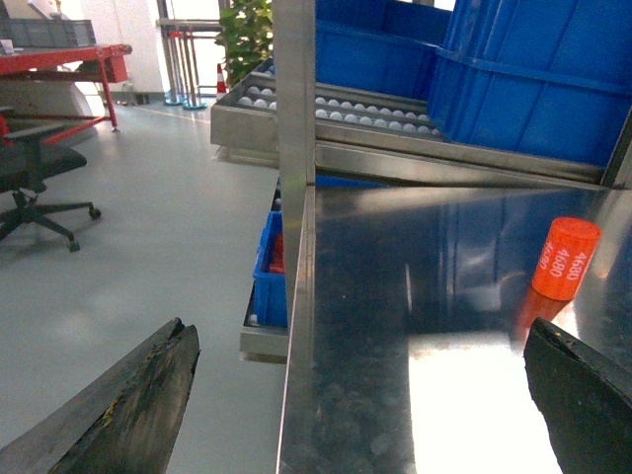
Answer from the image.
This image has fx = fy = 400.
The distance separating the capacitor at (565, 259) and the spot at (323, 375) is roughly 286 mm.
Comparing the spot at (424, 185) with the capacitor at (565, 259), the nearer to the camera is the capacitor at (565, 259).
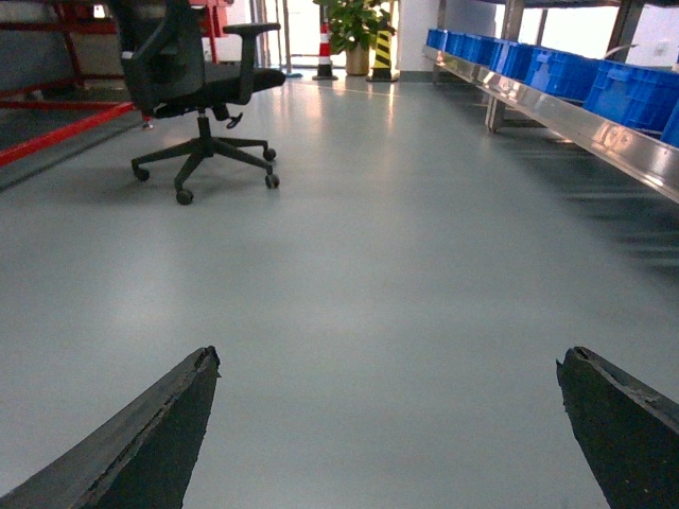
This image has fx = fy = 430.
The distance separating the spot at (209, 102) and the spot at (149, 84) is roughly 208 mm.
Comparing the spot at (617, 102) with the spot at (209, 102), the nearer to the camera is the spot at (617, 102).
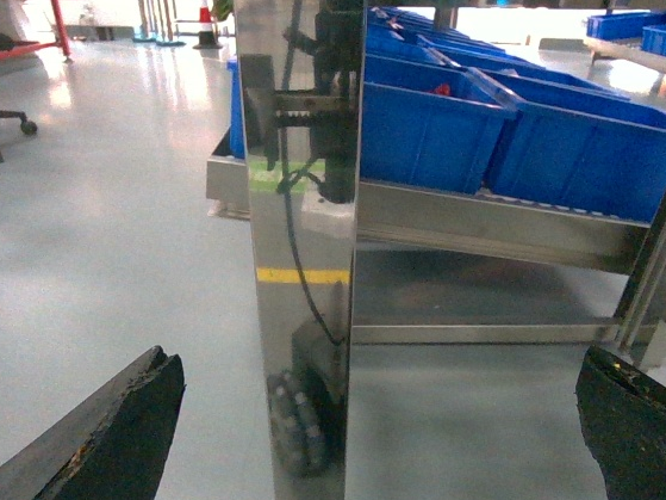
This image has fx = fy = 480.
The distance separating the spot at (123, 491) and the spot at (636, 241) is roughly 999 mm.
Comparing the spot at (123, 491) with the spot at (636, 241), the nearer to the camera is the spot at (123, 491).
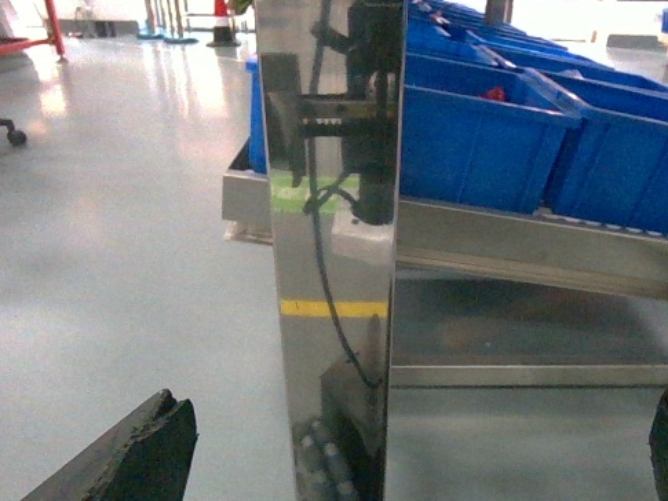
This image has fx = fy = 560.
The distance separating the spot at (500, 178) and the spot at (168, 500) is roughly 806 mm.
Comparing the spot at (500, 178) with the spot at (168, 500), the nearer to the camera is the spot at (168, 500).
